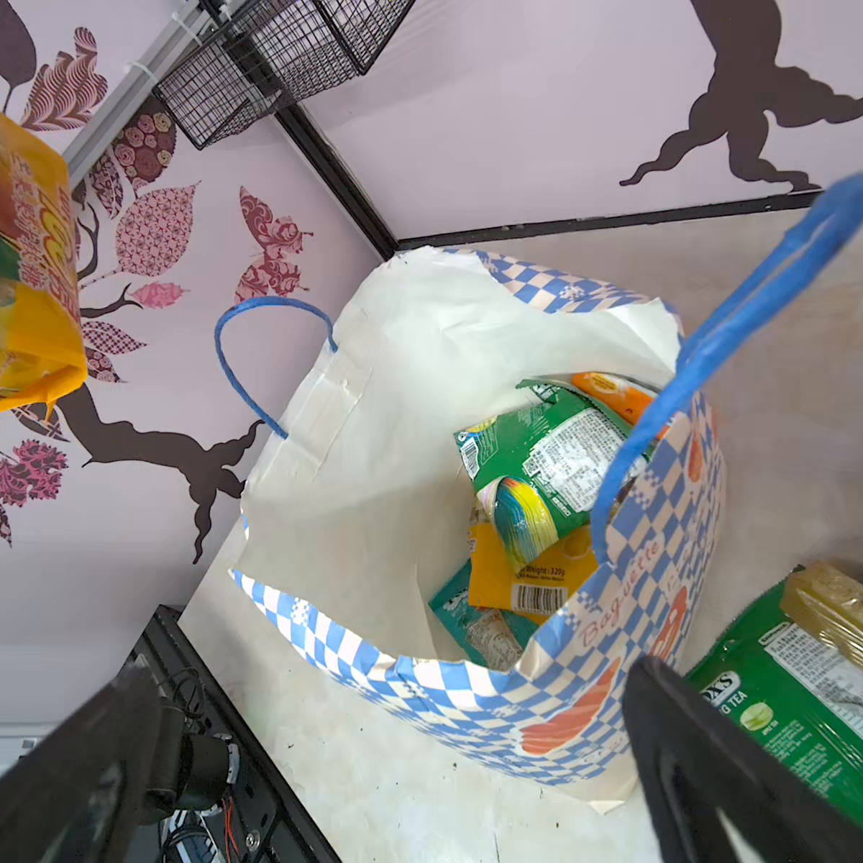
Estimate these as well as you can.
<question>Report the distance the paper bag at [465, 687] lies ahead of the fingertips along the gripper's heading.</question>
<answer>roughly 6.2 centimeters</answer>
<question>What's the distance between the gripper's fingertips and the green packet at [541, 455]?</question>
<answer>roughly 30.2 centimeters</answer>
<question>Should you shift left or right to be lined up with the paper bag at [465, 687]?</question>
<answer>right</answer>
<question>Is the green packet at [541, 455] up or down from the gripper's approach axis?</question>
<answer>down</answer>
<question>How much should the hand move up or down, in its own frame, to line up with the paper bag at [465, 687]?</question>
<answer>8.5 centimeters down</answer>
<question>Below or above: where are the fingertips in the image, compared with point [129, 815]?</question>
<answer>above</answer>
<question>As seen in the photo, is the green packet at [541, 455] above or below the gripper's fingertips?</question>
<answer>above</answer>
